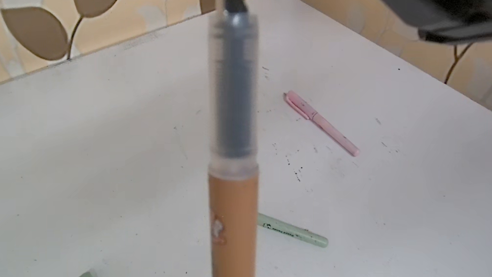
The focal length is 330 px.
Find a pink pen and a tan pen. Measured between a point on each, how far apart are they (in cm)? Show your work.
Pink pen: pixel (291, 97), depth ≈ 49.6 cm
Tan pen: pixel (239, 137), depth ≈ 6.9 cm
Difference in the image plane ≈ 12.3 cm
Depth difference = 49.6 - 6.9 = 42.7 cm
Straight-line distance = √(difference in the image plane² + depth difference²) = √(12.3² + 42.7²) = 44.4 cm
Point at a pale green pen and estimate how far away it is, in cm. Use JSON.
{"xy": [308, 240], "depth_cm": 35.3}
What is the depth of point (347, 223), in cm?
37.1
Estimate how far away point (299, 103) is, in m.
0.487
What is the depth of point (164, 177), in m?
0.399
